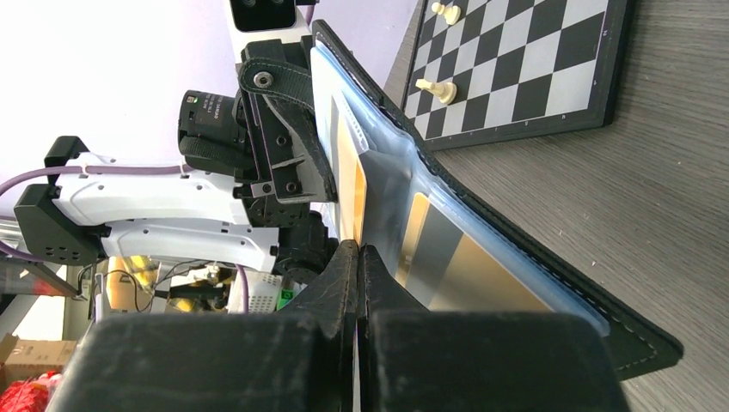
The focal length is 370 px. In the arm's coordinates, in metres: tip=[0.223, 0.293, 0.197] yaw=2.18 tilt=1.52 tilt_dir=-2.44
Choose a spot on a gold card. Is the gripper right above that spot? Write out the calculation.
Gold card: at (349, 184)
Going straight down, the gripper lands at: (637, 313)
Gap right in the image ≈ 0.013 m (measured in the arm's xy plane; from this camera angle, the point appears left of the landing spot)
Gap up in the image ≈ 0.020 m
Image right, in the arm's axes = (cos(yaw), sin(yaw)) = (cos(2.18), sin(2.18)) = (-0.572, 0.820)
Image up, in the arm's axes = (-sin(yaw), cos(yaw)) = (-0.820, -0.572)
Move = gap right × image right + gap up × image up = 0.013 × (-0.572, 0.820) + 0.020 × (-0.820, -0.572) = (-0.024, -0.001) m
New position = tip + move = (0.223, 0.293) + (-0.024, -0.001) = (0.199, 0.292) m
Length of the move = √((-0.024)² + (-0.001)²) = 0.024 m
Lined up (within 0.02 m)? 0.024 ≥ 0.02, so no
